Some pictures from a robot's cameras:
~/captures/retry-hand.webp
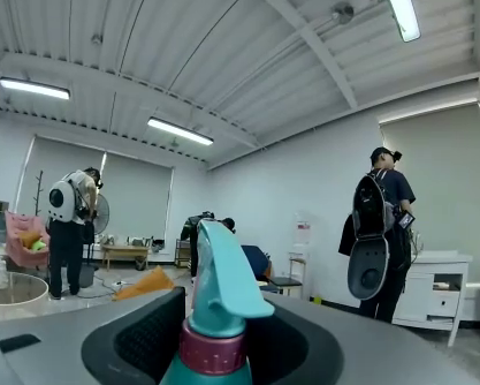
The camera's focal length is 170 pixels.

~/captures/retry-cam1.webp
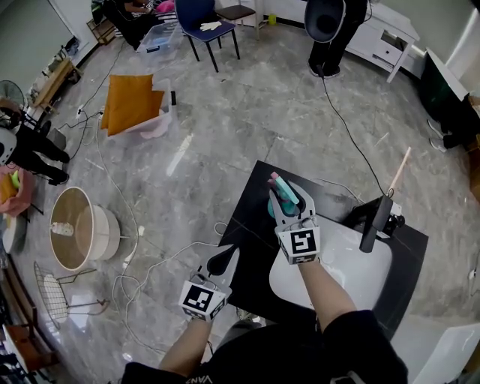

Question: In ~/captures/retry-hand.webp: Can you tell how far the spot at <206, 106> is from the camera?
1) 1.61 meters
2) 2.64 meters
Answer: 2

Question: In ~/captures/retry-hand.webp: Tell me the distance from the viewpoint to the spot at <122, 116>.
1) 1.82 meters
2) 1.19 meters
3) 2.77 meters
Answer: 3

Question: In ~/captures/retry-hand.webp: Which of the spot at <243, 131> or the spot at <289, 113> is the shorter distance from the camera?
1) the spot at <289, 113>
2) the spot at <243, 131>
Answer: 1

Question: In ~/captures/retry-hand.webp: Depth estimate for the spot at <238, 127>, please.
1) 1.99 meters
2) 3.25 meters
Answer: 2

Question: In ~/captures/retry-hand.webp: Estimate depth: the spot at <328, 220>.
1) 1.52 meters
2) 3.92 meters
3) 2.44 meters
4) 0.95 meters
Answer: 3

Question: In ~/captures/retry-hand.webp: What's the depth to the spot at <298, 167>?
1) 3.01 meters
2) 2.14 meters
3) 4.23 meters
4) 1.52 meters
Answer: 1

